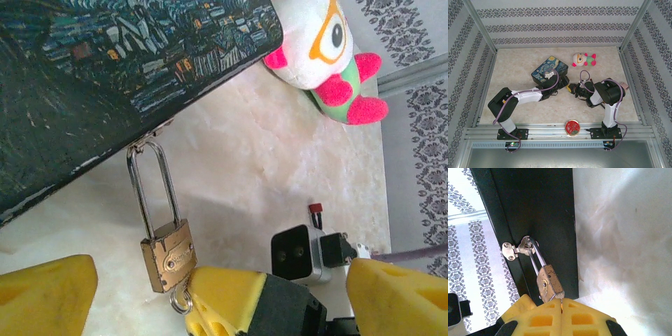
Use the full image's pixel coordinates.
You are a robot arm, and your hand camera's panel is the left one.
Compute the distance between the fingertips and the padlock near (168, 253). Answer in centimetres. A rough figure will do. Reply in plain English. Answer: The fingertips are 5cm from the padlock near (168, 253).
